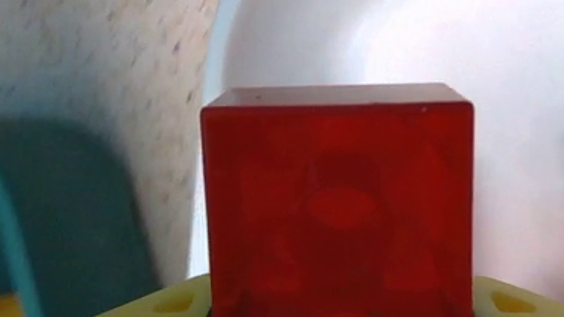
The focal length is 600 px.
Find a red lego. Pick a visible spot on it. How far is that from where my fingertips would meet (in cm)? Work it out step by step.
Where the fingertips would meet: pixel (346, 308), depth ≈ 9.3 cm
Red lego: pixel (340, 187), depth ≈ 6.7 cm
Forward = object depth − fingertip depth = 6.7 − 9.3 = -2.6 cm
Right of the fingertips ≈ -0.1 cm
Down from the fingertips ≈ -2.3 cm
Distance = √(forward² + right² + down²) = √((-2.6)² + (-0.1)² + (-2.3)²) = 3.5 cm
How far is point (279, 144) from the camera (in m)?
0.067
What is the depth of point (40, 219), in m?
0.161
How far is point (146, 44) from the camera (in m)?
0.216
